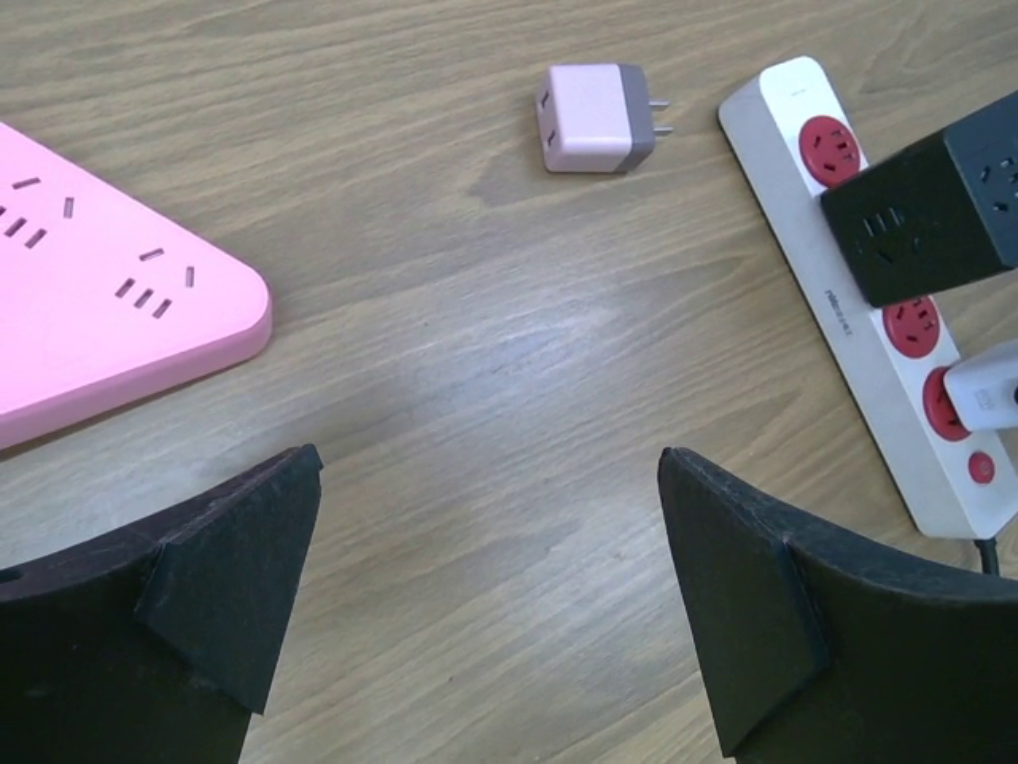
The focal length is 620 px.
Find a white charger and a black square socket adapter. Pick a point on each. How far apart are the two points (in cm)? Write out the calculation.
White charger: pixel (595, 107), depth ≈ 26.4 cm
Black square socket adapter: pixel (924, 223), depth ≈ 24.1 cm
Gap in the image plane ≈ 13.8 cm
Depth gap = 26.4 - 24.1 = 2.3 cm
Distance = sqrt(gap in the image plane^2 + depth gap^2) = sqrt(13.8^2 + 2.3^2) = 14.0 cm
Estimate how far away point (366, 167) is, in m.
0.260
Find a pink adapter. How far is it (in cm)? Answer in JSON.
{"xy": [121, 309], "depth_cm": 19.6}
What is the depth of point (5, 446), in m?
0.196
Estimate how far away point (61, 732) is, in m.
0.069
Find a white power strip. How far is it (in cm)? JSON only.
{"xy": [956, 481], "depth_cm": 29.5}
